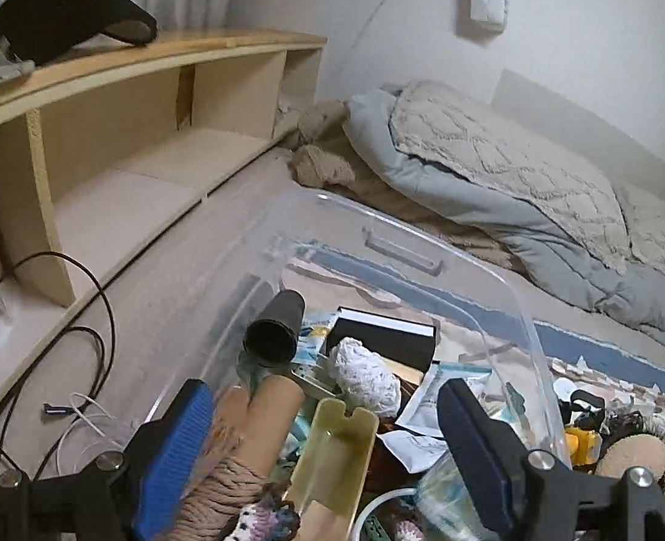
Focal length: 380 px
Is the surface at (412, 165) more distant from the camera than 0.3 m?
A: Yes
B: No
A
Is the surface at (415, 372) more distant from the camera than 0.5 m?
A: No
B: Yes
A
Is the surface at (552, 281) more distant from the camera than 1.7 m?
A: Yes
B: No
B
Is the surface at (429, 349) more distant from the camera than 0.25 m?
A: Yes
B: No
A
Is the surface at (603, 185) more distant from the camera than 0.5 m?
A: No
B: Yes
B
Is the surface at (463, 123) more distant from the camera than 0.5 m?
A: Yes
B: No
A
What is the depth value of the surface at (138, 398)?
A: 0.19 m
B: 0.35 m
B
